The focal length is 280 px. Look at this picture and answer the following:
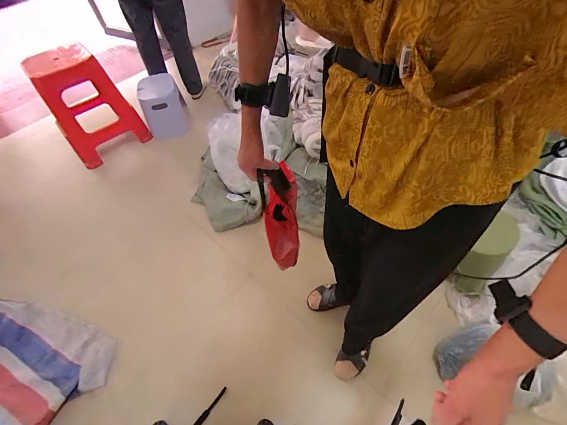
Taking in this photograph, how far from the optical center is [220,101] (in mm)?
2056

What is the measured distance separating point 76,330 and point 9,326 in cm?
21.6

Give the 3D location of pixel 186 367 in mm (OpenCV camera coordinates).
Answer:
(-361, 574, 1050)

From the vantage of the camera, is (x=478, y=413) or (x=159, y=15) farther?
(x=159, y=15)

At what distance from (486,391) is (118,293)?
148.4cm

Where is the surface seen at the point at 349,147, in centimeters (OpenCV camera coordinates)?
(9.9, -9.8, 42.8)

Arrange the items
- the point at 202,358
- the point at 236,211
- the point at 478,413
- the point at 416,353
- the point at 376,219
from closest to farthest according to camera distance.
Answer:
the point at 478,413, the point at 376,219, the point at 416,353, the point at 202,358, the point at 236,211

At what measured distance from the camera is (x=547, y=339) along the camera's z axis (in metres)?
0.263

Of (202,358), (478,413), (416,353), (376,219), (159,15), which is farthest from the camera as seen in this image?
(159,15)

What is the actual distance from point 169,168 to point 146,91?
1.502 feet

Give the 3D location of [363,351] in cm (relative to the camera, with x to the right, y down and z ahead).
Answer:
(25.1, 43.6, 88.9)

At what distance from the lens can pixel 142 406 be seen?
0.988 meters

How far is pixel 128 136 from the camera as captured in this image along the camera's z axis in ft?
5.680

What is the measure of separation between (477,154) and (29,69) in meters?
1.536

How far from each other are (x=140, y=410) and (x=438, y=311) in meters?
1.096

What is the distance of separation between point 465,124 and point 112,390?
4.235ft

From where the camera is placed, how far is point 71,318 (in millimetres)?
1147

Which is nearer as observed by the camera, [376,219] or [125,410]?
[376,219]

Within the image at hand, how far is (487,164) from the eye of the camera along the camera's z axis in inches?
12.00

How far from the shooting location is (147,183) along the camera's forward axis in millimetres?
1702

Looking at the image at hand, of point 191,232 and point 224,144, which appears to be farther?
point 191,232

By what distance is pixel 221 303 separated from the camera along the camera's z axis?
1.148 meters

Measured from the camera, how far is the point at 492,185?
31.1 cm
